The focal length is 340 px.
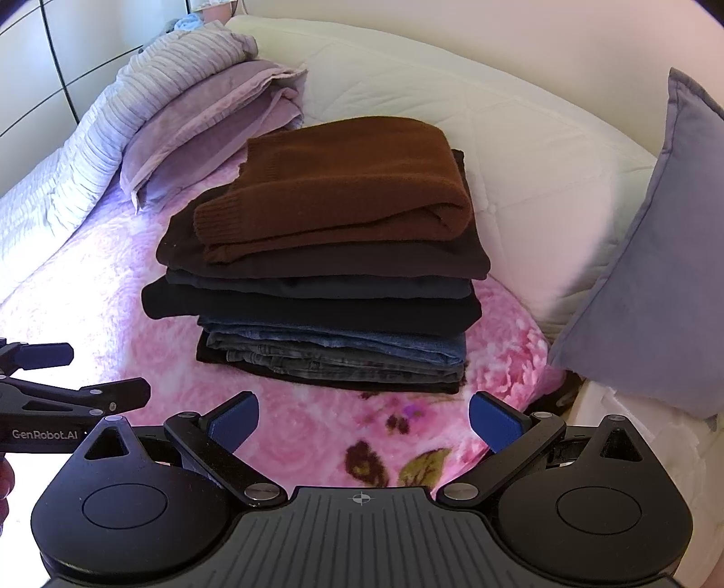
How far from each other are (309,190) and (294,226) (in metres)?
0.034

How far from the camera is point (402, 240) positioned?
0.281 m

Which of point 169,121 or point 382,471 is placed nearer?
point 382,471

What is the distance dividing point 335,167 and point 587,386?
0.438 metres

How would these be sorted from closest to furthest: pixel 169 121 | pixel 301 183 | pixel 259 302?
pixel 301 183 < pixel 259 302 < pixel 169 121

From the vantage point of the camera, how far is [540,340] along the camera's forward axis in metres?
0.445

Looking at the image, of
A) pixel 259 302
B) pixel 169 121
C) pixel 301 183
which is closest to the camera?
pixel 301 183

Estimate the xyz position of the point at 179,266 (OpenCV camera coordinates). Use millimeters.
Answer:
(-185, -47, 303)

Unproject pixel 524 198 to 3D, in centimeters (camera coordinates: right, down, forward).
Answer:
(22.2, -15.6, 40.4)

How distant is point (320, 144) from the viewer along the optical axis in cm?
38.1

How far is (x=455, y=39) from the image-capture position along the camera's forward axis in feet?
1.264

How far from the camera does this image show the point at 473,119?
0.410 m

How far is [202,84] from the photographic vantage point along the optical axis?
55.6cm

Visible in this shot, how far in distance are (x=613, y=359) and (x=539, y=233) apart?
0.661 ft

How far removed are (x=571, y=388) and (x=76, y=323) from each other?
0.948 meters

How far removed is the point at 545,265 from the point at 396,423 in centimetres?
30.0

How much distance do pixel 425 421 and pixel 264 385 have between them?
0.208m

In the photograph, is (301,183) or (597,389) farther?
(597,389)

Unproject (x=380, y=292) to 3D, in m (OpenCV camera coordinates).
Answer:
(0.017, -0.018, 0.309)

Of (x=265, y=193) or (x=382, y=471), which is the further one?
(x=382, y=471)

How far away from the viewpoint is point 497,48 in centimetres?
34.9

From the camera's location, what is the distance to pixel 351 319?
12.89 inches

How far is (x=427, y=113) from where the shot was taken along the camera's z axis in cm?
45.4
